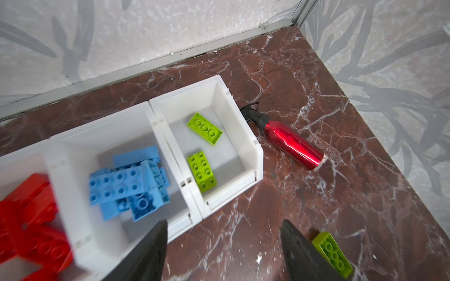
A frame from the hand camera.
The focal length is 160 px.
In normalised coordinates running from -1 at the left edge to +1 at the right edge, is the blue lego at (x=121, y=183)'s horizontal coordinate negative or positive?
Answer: negative
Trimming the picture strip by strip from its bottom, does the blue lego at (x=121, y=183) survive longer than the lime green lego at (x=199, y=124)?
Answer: no
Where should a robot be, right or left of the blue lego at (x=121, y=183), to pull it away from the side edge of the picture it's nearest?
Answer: right
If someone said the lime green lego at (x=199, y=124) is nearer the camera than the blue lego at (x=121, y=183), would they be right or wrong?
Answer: wrong
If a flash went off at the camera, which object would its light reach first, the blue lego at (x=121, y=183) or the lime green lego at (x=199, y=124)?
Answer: the blue lego
